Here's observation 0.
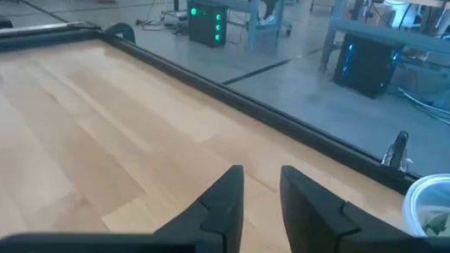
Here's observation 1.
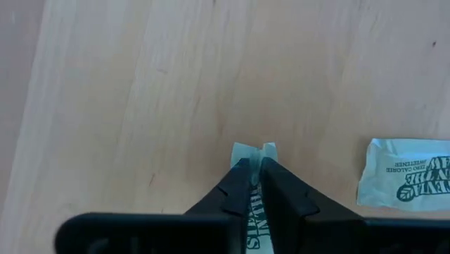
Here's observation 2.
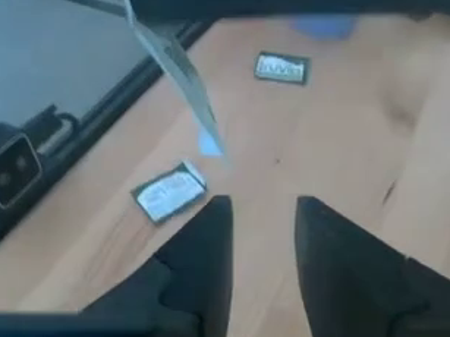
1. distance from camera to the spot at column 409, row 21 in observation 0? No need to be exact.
The spot at column 409, row 21 in observation 0 sits about 2.5 m away.
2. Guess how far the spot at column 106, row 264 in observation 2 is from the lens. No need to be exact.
I'd say 0.3 m.
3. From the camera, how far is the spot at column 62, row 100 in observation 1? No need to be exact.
It's 0.1 m away.
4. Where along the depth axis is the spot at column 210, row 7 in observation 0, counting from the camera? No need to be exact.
3.5 m, roughly.
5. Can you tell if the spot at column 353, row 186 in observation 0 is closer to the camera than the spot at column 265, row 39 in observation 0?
Yes.
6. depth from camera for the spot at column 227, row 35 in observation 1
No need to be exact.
0.1 m.
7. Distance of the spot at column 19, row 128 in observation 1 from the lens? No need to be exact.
I'd estimate 0.1 m.
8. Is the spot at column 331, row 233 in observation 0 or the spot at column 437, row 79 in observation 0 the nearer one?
The spot at column 331, row 233 in observation 0, it seems.
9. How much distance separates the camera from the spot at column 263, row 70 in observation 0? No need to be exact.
3.0 m or so.
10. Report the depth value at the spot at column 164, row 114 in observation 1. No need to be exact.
Roughly 0.1 m.
